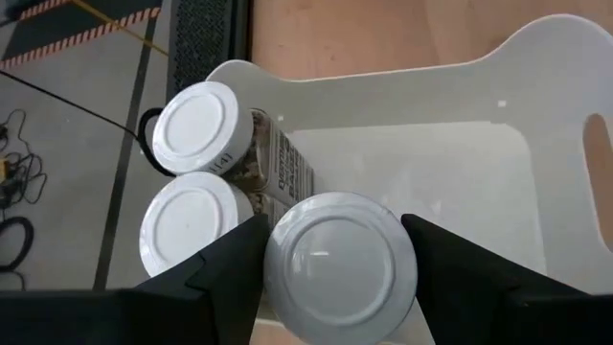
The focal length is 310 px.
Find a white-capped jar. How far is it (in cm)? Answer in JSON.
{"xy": [337, 264], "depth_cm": 8.2}
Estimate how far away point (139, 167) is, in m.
1.474
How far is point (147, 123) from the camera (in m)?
1.131
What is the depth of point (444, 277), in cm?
8.0
